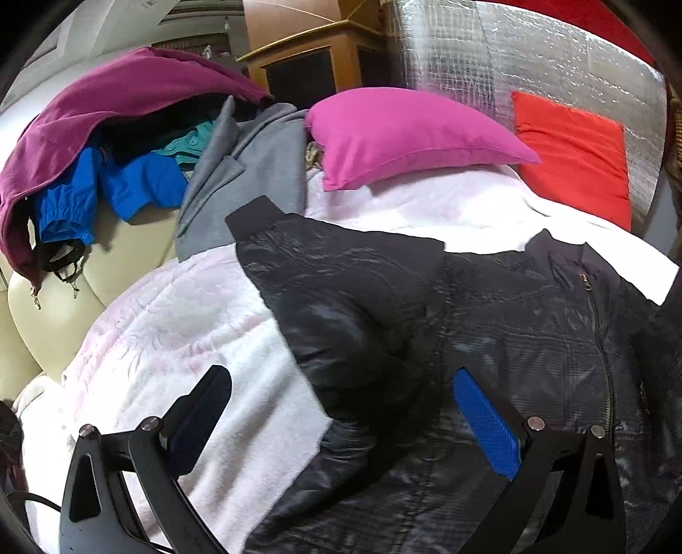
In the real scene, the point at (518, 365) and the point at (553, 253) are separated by nineteen centimetres, point to point.
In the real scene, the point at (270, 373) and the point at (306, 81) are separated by eighty-five centimetres, point to point.
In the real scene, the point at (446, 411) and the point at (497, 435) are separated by eleven centimetres, point to point.
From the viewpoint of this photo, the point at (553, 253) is twenty-six centimetres away.
